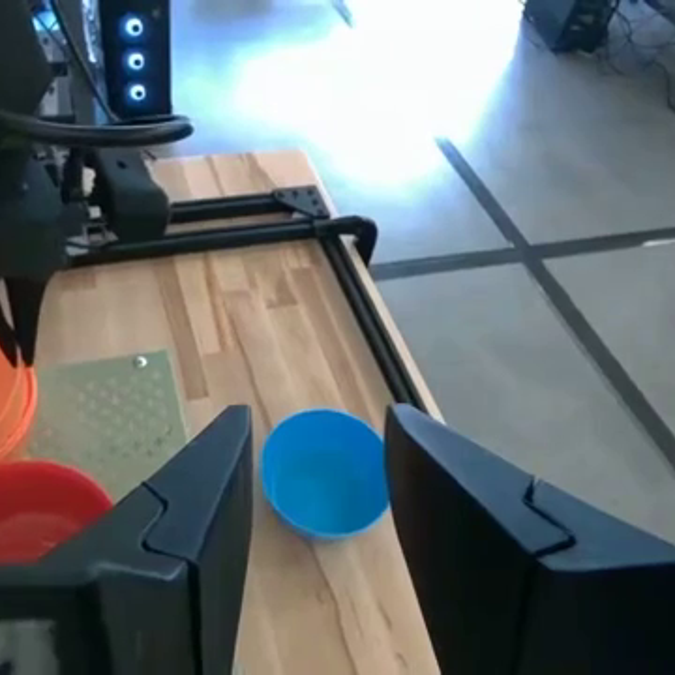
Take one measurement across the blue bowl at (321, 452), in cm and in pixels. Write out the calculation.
Real size ≈ 11.3 cm
Edges: (324, 409), (324, 537)
Apparent size = 537 − 409 = 128 px
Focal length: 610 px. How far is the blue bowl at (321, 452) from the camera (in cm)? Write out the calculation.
Depth = focal length × real size ÷ apparent size = 610 × 11.3 ÷ 128 = 53.9 cm
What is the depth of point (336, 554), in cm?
53.1
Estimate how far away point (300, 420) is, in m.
0.566
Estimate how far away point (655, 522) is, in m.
1.545
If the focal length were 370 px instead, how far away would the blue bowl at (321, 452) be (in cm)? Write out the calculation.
Depth = focal length × real size ÷ apparent size = 370 × 11.3 ÷ 128 = 32.7 cm
